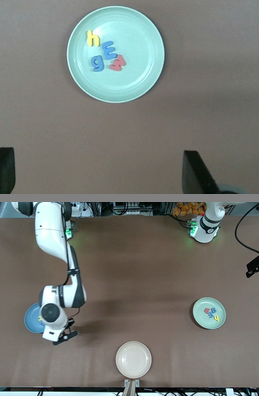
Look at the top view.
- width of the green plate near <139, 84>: 202mm
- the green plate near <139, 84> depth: 603mm
